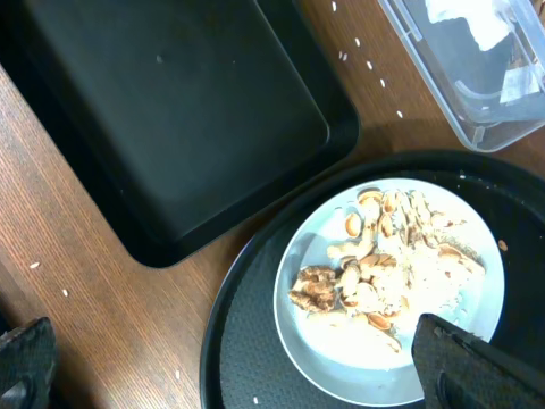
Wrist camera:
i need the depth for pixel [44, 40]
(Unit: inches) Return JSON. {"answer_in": 10.3}
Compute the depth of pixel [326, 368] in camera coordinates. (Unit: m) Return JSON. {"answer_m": 0.311}
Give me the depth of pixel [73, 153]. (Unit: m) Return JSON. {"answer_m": 0.261}
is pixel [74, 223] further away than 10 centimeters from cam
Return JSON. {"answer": true}
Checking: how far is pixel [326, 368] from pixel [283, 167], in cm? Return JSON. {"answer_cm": 17.1}
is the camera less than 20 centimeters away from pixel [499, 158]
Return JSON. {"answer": false}
